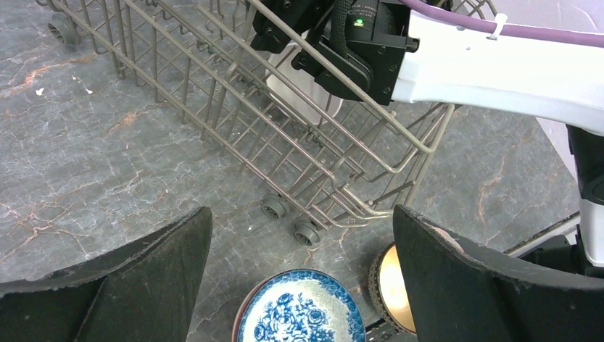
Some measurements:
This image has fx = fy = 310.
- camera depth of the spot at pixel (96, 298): 7cm.
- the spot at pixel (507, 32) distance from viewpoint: 22cm.
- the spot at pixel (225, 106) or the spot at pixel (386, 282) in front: The spot at pixel (386, 282).
